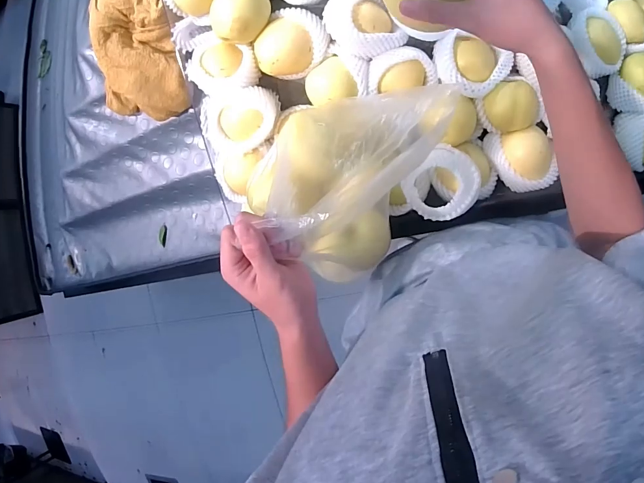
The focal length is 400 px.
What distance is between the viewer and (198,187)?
28.35 inches

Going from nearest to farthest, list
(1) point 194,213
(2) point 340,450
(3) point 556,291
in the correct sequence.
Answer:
(2) point 340,450
(3) point 556,291
(1) point 194,213

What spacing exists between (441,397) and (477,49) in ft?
1.459

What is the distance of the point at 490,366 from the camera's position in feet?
0.821

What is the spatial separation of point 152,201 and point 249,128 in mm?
340

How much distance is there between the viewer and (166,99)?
0.582 metres

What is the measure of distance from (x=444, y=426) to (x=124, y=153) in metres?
0.737

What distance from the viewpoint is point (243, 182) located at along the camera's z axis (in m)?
0.593

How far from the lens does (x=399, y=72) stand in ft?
1.639

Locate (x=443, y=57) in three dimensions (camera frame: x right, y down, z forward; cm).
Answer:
(15.9, -24.4, 47.3)

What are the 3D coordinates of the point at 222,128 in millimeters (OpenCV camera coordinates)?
(-148, -166, 563)

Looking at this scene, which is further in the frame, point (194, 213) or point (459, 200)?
point (194, 213)

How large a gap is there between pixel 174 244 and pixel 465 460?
69.9 cm

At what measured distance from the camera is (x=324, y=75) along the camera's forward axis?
0.518 meters

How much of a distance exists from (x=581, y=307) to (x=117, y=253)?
870 millimetres

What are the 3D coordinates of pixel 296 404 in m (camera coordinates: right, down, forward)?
(-0.030, 0.181, 0.419)

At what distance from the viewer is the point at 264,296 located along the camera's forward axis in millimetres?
347

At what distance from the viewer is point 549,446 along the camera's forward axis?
6.73 inches

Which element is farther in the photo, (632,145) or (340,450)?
(632,145)

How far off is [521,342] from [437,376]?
2.53 inches

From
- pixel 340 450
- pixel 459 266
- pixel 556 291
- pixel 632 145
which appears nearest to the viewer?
pixel 340 450

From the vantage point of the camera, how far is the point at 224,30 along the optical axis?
473 mm

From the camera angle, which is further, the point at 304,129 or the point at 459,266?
the point at 304,129
